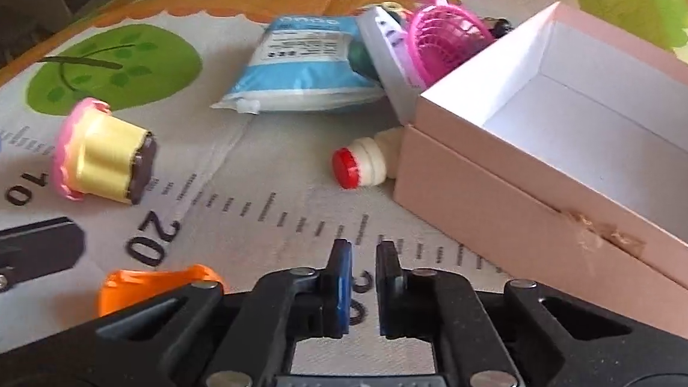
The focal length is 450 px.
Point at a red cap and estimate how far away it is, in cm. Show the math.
Location: (343, 162)
Endpoints: (339, 148), (352, 188)
Apparent size = sqrt((352 - 339)^2 + (188 - 148)^2) = 42 px
Physical size ≈ 2.2 cm
Distance = focal length * physical size / apparent size = 450 * 2.2 / 42 = 23.6 cm
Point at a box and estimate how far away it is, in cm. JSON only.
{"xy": [593, 165], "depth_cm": 27.2}
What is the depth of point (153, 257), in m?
0.198
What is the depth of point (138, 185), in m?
0.212
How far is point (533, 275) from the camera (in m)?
0.195
